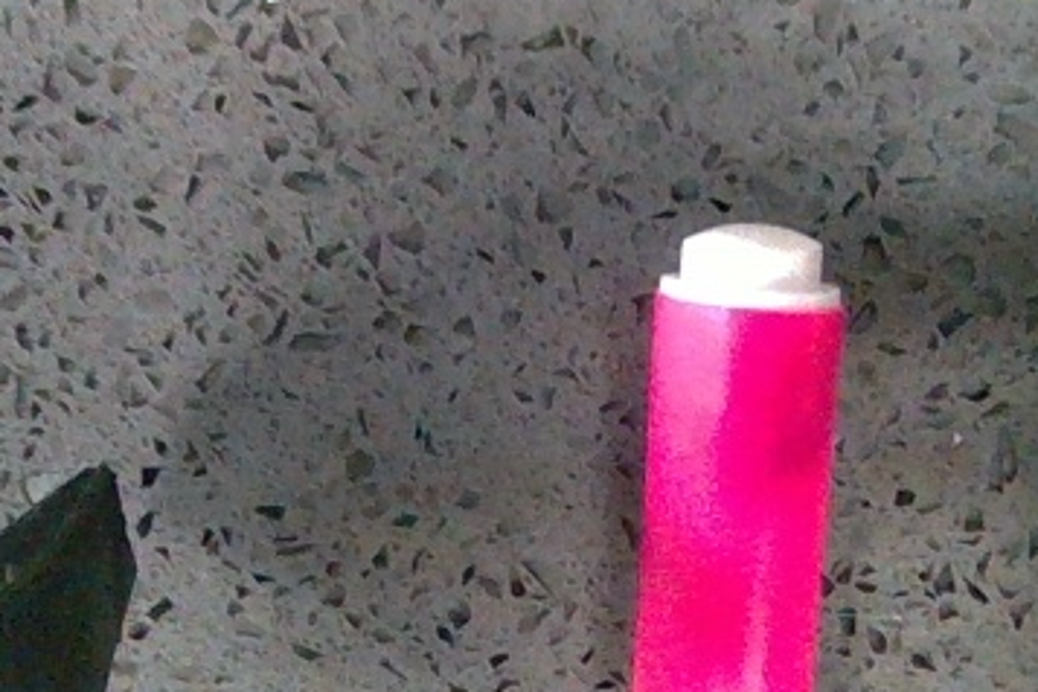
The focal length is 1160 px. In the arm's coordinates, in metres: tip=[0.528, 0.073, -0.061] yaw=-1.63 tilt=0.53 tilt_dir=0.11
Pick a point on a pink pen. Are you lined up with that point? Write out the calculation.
Pink pen: pixel (748, 321)
Going straight down, the gripper lands at: (578, 499)
Gap right in the picture ≈ 0.013 m
Gap up in the picture ≈ 0.017 m
Picture right, in the arm's axes = (cos(yaw), sin(yaw)) = (cos(-1.63), sin(-1.63)) = (-0.059, -0.998)
Picture up, in the arm's axes = (-sin(yaw), cos(yaw)) = (0.998, -0.059)
Move = gap right × picture right + gap up × picture up = 0.013 × (-0.059, -0.998) + 0.017 × (0.998, -0.059) = (0.016, -0.014) m
Goal = tip + move = (0.528, 0.073) + (0.016, -0.014) = (0.544, 0.059) m
Distance to move = √(0.016² + (-0.014)²) = 0.021 m
Lined up (within 0.02 m)? 0.021 ≥ 0.02, so no
